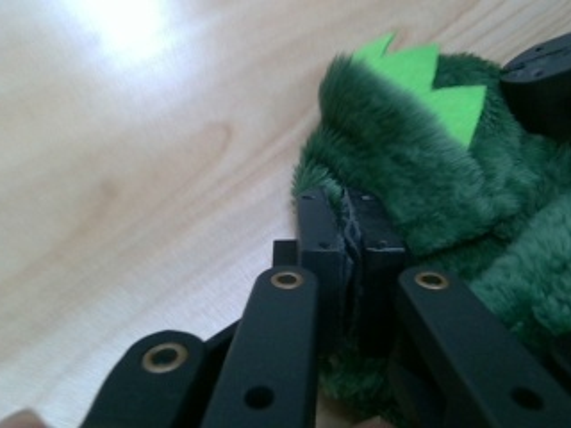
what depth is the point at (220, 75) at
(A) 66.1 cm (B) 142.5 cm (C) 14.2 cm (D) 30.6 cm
(C)

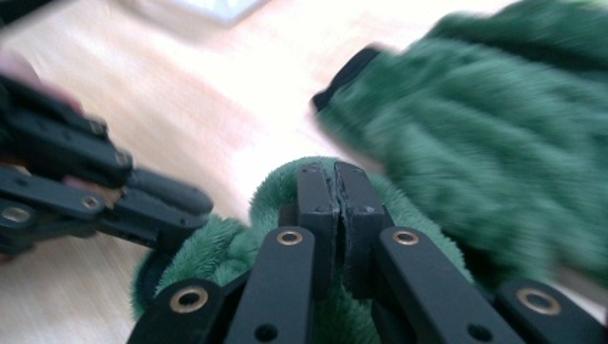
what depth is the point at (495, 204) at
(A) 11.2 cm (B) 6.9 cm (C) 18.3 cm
(A)

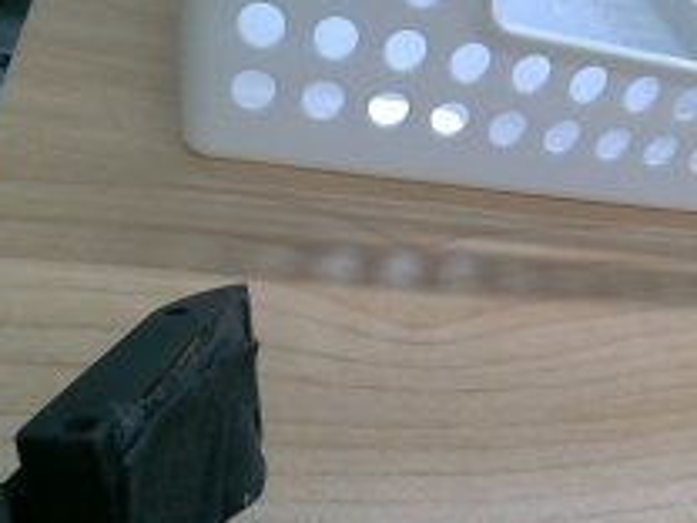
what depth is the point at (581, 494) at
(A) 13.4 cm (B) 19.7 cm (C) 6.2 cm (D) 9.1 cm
(A)

